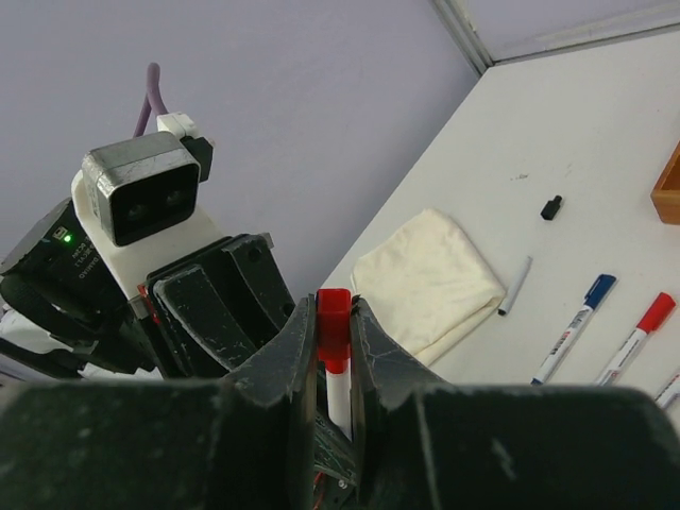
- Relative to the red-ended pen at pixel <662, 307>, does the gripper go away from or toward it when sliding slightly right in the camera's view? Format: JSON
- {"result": "toward"}
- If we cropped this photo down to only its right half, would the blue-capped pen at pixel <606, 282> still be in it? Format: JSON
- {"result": "yes"}
